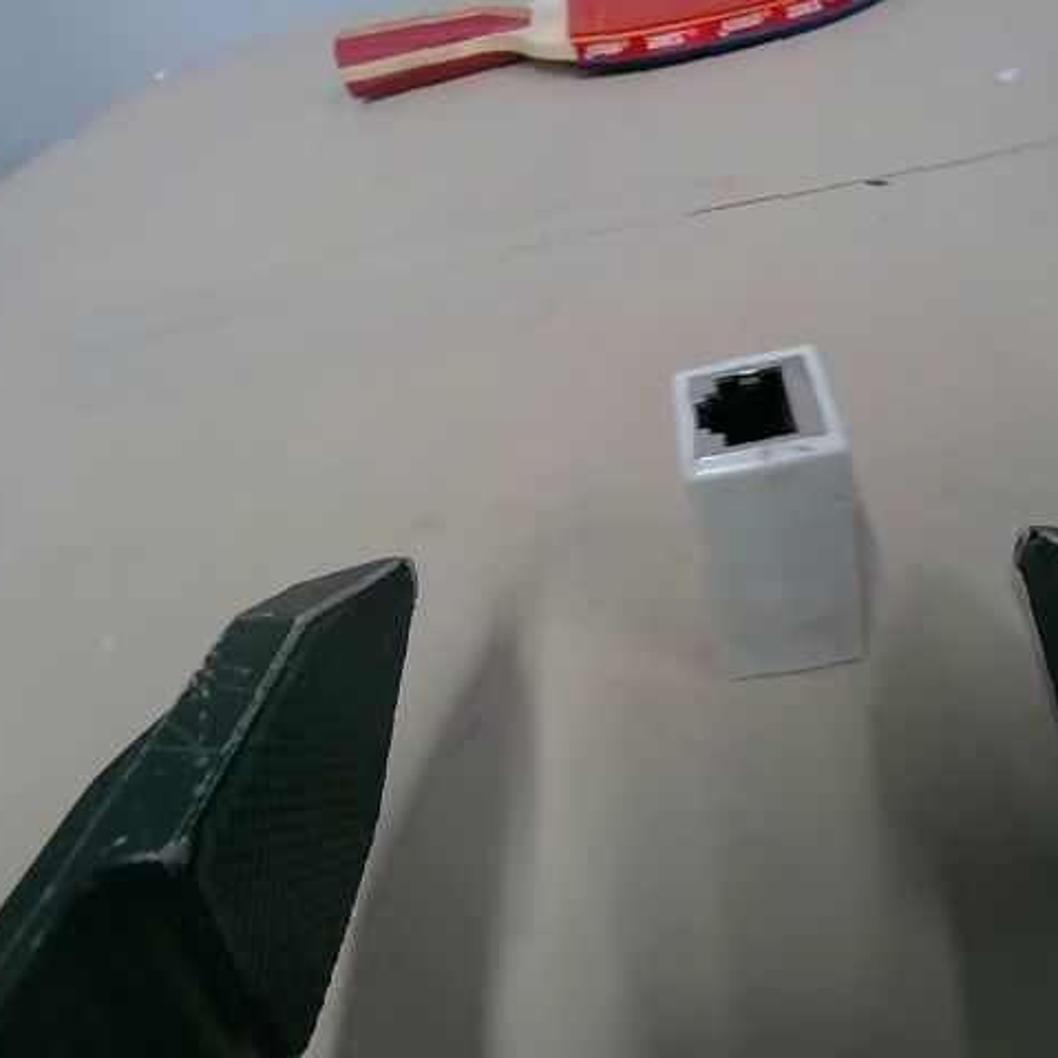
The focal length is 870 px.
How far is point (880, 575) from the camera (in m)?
0.119
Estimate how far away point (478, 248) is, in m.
0.244
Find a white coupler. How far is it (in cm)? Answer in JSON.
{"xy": [767, 504], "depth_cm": 9.4}
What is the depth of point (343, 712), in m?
0.078
